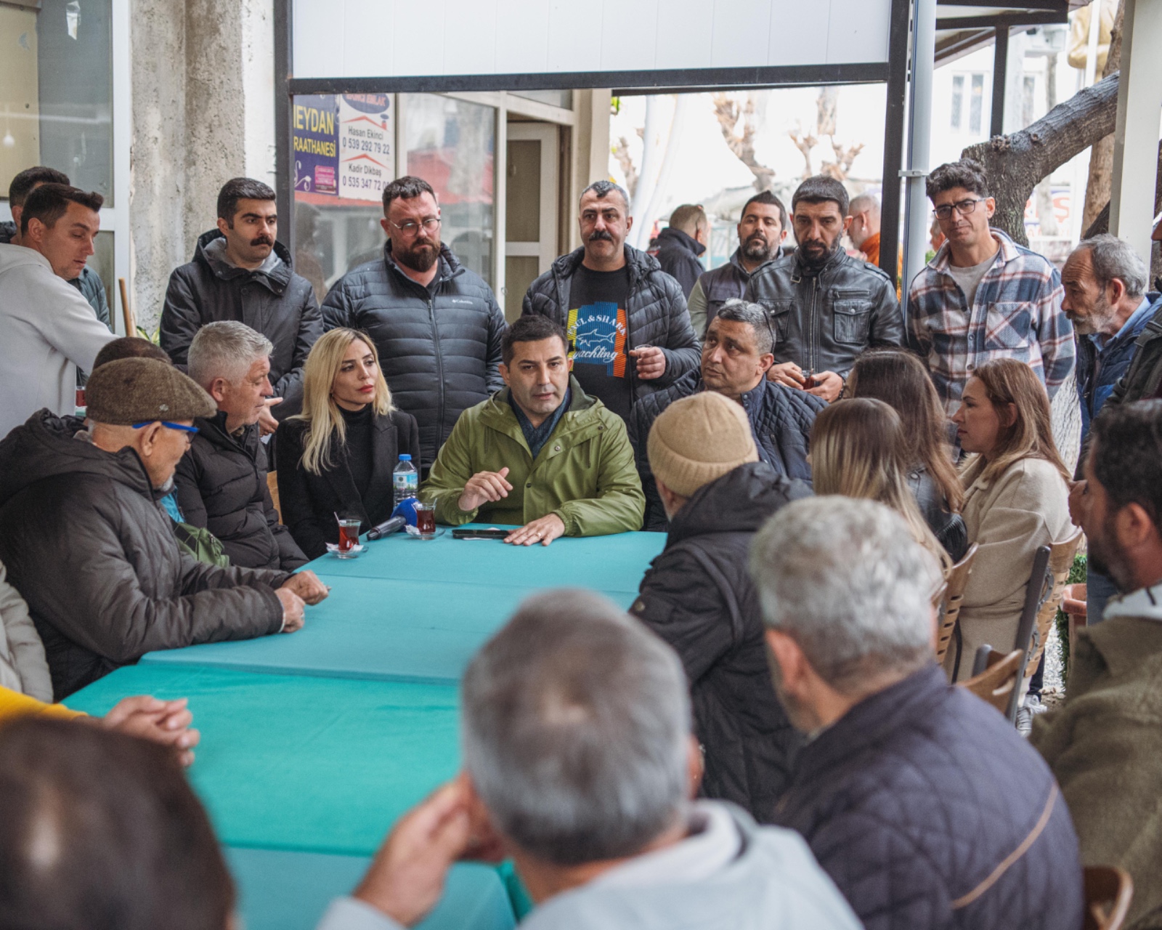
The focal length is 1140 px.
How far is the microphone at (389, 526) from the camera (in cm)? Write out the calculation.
Opposite edges: (366, 537), (405, 518)
Real span across the line of sight ~ 15.6 cm
Span in the image = sqrt((405 - 366)**2 + (537 - 518)**2) = 43 px
Distance from the camera = focal length * real span / span in the image = 1140 * 15.6 / 43 = 413.6 cm
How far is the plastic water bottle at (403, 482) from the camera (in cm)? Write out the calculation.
Opposite edges: (399, 454), (399, 504)
Real span across the line of sight ~ 19.0 cm
Span in the image = 504 - 454 = 50 px
Distance from the camera = focal length * real span / span in the image = 1140 * 19.0 / 50 = 433.2 cm
